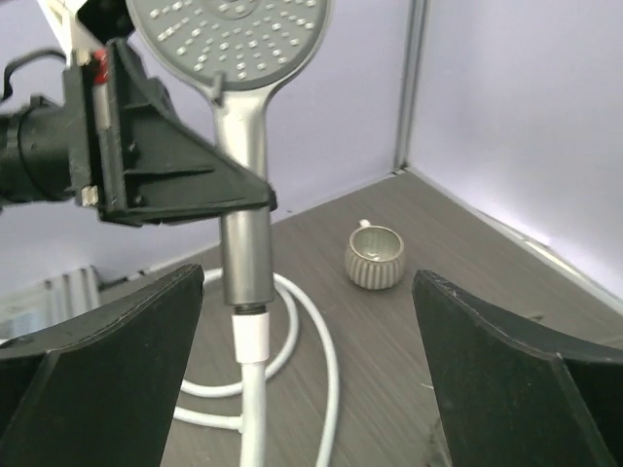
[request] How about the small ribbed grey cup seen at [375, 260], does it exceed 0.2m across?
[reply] no
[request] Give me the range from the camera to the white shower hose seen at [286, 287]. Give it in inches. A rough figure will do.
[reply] 25in
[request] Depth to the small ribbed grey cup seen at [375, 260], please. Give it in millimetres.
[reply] 643mm
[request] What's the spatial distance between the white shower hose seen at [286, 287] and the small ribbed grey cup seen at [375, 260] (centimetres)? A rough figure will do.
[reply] 16cm
